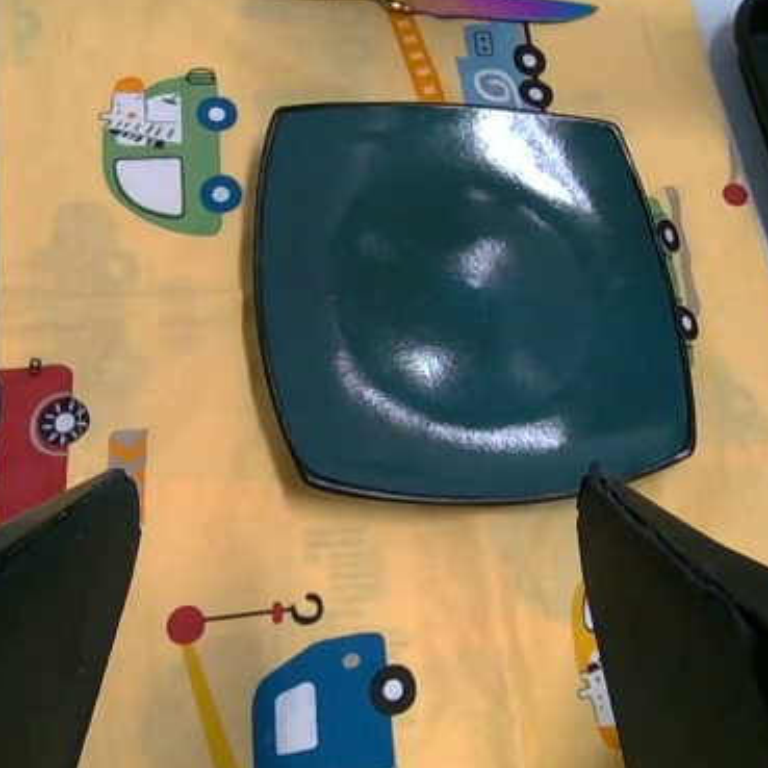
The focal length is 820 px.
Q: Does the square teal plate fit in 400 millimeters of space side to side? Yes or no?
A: yes
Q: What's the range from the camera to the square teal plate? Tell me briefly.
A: 343 millimeters, roughly.
